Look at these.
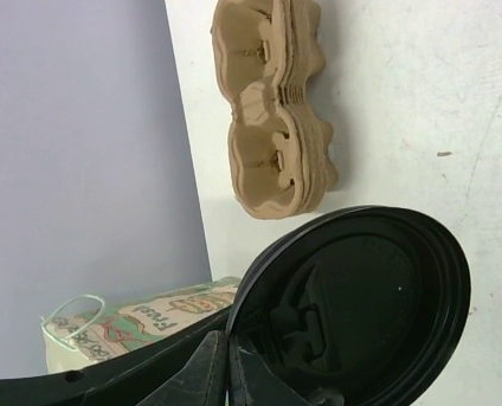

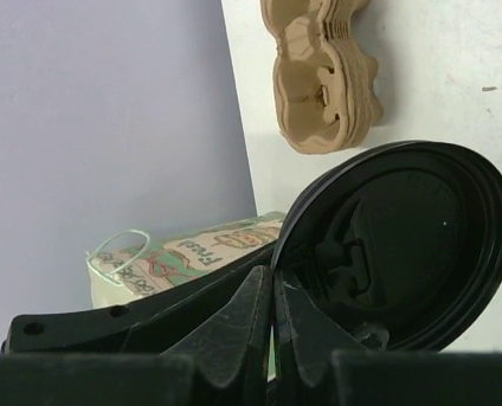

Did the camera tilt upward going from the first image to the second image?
no

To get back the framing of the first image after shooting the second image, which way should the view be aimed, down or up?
up

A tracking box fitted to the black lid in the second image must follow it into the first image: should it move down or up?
down

